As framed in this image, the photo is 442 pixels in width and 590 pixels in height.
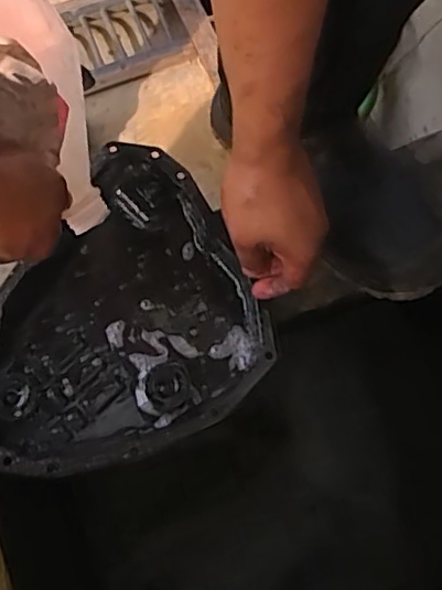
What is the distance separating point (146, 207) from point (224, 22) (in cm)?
27.8

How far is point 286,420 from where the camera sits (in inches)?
45.90

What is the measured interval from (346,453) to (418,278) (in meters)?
0.65

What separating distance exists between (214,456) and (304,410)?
0.587 feet

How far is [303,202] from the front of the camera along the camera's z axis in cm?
45.9

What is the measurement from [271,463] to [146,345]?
60.9 centimetres

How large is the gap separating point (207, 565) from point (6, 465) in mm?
629

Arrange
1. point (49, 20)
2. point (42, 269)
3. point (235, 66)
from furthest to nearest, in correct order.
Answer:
point (42, 269) → point (49, 20) → point (235, 66)

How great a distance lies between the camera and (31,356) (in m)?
0.57

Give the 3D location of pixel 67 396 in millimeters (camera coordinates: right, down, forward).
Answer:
(-140, 90, 574)

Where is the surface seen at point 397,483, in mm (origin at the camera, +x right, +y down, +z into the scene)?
(287, 305, 1131)

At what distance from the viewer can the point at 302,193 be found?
45.7 centimetres

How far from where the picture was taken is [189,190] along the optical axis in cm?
61.0

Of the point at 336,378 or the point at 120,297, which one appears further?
the point at 336,378

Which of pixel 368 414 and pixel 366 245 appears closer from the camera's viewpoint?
pixel 366 245

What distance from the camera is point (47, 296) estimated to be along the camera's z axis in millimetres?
595

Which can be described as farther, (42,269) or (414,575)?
(414,575)

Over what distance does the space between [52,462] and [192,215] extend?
0.851 feet

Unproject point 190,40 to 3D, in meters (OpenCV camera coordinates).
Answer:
(-0.063, -0.526, 1.242)

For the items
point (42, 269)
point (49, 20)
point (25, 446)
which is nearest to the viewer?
point (49, 20)

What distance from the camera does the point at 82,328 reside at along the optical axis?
0.60 metres

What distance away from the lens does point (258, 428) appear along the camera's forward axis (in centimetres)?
116.1

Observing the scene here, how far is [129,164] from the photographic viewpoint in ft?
2.03
